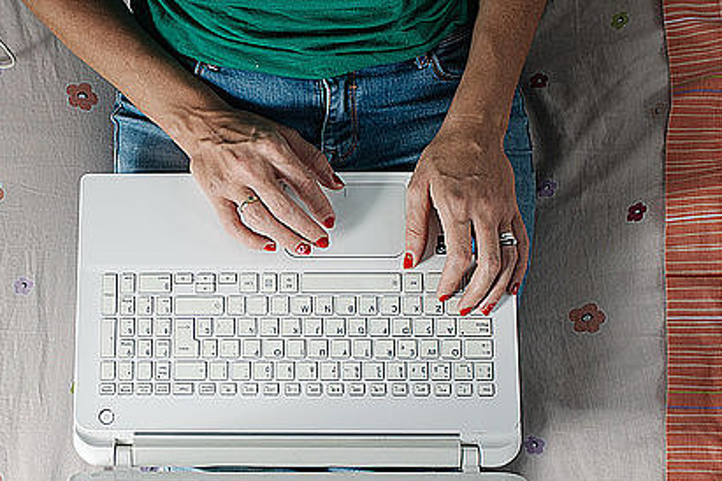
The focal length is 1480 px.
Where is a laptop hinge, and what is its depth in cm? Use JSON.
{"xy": [299, 450], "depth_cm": 115.5}
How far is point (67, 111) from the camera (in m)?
1.50
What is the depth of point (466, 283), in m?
1.20
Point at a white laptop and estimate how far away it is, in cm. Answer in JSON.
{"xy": [287, 409], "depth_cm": 116.6}
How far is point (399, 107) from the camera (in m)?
1.33
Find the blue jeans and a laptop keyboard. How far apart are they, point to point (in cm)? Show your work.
Blue jeans: pixel (339, 116), depth ~ 132.5 cm
Laptop keyboard: pixel (288, 336), depth ~ 118.4 cm
Gap in the image plane ~ 20.5 cm
Depth gap = 132.5 - 118.4 = 14.1 cm
Total distance = sqrt(gap in the image plane**2 + depth gap**2) = sqrt(20.5**2 + 14.1**2) = 24.9 cm
